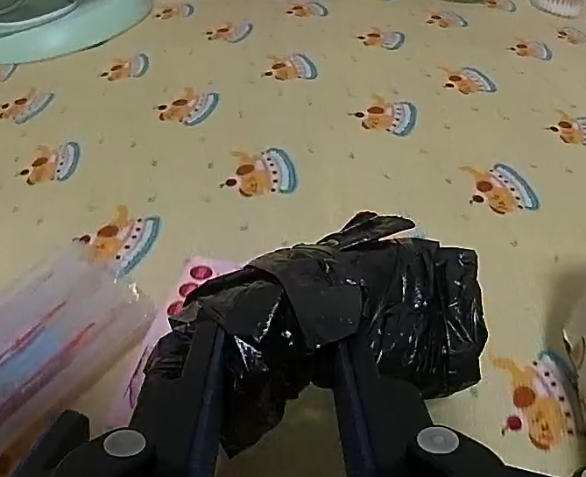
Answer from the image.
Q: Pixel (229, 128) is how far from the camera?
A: 29.2 centimeters
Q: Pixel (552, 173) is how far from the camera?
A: 26.0 centimeters
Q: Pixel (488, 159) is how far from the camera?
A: 27.0 centimeters
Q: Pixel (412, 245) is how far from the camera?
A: 14.6 centimeters
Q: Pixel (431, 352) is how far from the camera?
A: 13.7 centimeters
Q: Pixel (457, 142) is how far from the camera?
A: 28.1 centimeters
